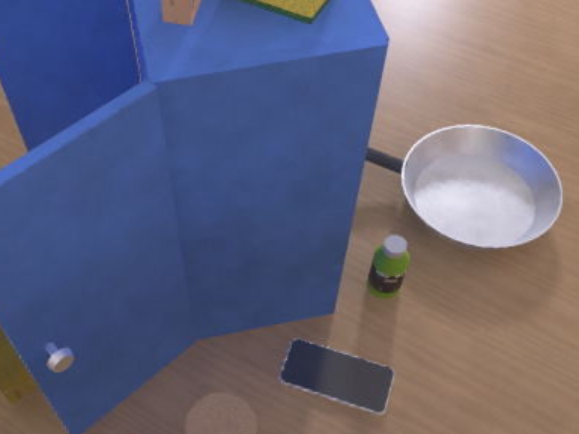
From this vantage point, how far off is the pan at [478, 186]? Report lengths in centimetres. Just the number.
117.2

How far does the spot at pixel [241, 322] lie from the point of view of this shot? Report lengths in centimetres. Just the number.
98.1

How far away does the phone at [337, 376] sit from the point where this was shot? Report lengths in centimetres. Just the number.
96.2

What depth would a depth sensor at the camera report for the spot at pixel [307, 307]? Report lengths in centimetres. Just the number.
99.2

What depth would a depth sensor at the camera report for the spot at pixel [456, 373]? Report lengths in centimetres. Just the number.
98.3

